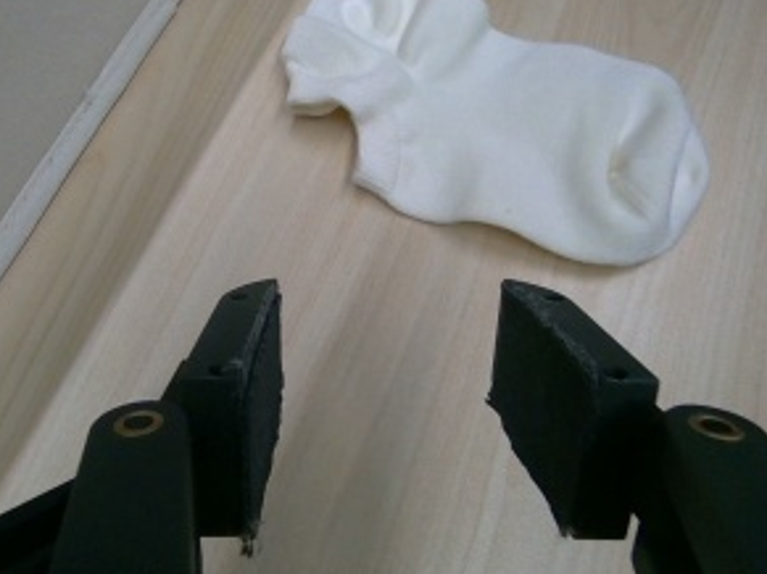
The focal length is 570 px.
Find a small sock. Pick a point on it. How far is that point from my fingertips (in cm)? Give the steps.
Where the fingertips would meet: at (388, 325), depth ≈ 11.4 cm
Small sock: at (531, 138), depth ≈ 19.8 cm
Forward = object depth − fingertip depth = 19.8 − 11.4 = 8.4 cm
Right of the fingertips ≈ 5.7 cm
Down from the fingertips ≈ -5.9 cm
Distance = √(forward² + right² + down²) = √(8.4² + 5.7² + (-5.9)²) = 11.7 cm
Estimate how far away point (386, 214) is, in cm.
18.9
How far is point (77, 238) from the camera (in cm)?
18.3
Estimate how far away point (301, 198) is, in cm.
19.0
